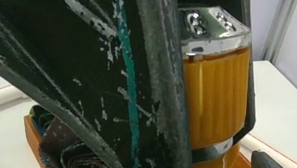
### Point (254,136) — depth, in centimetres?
66.5 centimetres

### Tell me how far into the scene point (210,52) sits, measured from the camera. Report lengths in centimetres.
8.4 centimetres

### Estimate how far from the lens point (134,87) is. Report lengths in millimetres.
79 millimetres

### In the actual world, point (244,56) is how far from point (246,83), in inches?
0.3 inches

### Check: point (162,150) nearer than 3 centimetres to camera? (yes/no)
no

